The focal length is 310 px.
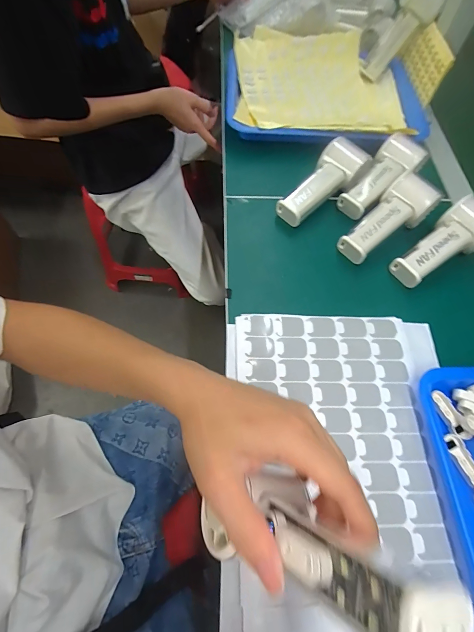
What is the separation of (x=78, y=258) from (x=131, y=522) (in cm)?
125.5

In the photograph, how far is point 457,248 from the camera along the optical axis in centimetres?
39.9

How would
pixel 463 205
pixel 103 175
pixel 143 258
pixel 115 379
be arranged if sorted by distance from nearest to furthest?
pixel 115 379 < pixel 463 205 < pixel 103 175 < pixel 143 258

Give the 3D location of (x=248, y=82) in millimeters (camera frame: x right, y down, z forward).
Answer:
(20, -419, 564)

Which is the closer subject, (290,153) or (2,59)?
(290,153)

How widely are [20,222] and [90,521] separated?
1322 mm

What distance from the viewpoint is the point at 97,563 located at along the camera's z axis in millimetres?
375

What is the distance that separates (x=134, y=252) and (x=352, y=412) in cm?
124.1

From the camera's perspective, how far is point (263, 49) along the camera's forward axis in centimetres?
57.4

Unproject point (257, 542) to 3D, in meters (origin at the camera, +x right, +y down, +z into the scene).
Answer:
(0.011, 0.116, 0.160)

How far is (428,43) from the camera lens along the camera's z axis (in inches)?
20.30

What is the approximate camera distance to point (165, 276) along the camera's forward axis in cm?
109.5

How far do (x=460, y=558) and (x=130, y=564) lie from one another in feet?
1.240

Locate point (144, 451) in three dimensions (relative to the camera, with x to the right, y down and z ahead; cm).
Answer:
(-14.1, 20.7, 47.8)

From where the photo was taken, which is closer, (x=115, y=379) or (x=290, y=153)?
(x=115, y=379)

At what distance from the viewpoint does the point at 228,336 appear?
36.6 cm

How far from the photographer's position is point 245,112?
51.9 centimetres

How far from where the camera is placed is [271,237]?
0.443 m

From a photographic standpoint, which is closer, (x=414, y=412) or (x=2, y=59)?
(x=414, y=412)

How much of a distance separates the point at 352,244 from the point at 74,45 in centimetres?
64.9

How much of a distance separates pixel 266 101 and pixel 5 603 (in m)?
0.750

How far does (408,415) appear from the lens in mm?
328

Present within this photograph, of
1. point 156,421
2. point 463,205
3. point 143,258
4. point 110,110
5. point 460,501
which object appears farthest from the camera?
point 143,258
